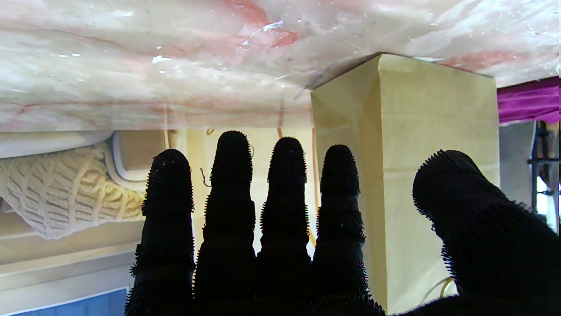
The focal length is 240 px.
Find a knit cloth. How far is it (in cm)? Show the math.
Pixel: (61, 192)
Endpoints: (64, 150), (77, 231)
Span in the image = sqrt((77 - 64)^2 + (231 - 150)^2) = 82 px
True span: about 15.8 cm
Distance from the camera = focal length * true span / span in the image = 240 * 15.8 / 82 = 46.2 cm
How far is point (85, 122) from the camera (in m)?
0.383
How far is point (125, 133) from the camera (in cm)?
49.5
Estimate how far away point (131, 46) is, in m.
0.174
